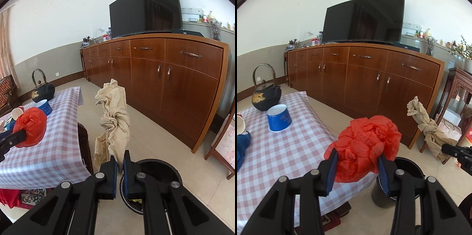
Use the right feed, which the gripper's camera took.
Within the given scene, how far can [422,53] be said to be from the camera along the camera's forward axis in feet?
1.790

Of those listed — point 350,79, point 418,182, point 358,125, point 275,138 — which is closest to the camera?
point 418,182

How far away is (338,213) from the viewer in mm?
314

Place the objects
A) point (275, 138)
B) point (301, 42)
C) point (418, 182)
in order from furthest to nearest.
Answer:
1. point (301, 42)
2. point (275, 138)
3. point (418, 182)

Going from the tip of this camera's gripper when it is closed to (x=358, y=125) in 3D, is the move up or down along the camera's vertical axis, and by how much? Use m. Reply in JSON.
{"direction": "up", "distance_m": 0.033}

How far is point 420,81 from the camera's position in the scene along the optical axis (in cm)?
63.7

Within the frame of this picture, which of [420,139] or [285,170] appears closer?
[285,170]

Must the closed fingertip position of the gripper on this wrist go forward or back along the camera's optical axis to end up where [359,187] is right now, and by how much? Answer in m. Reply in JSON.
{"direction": "forward", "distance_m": 0.063}

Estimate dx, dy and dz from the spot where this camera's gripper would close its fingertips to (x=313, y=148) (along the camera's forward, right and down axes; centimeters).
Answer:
(10.6, -9.6, 2.9)

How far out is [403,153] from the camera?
2.700 feet

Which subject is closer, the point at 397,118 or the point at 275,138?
the point at 275,138

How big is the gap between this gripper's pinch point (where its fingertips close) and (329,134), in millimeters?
193

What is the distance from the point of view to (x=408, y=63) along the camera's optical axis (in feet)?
2.101

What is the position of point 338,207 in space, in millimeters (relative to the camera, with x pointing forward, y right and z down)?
(312, -61, 338)

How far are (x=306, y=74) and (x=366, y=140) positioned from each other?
5.417ft

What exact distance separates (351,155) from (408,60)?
785 mm

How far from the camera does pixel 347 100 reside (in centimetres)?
113.3

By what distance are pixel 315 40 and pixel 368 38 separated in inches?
41.03

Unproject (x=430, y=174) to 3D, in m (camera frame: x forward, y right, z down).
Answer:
(0.636, 0.608, 0.444)

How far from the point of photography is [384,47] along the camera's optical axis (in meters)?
0.688

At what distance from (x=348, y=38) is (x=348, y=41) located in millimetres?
39

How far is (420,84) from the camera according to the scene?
2.121 feet

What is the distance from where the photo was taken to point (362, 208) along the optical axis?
45.1 centimetres

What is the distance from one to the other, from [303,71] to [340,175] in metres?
1.749

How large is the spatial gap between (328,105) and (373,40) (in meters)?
0.953

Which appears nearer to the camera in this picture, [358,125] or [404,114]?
[358,125]

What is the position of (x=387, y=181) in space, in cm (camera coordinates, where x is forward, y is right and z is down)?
(6.7, 2.4, 4.5)
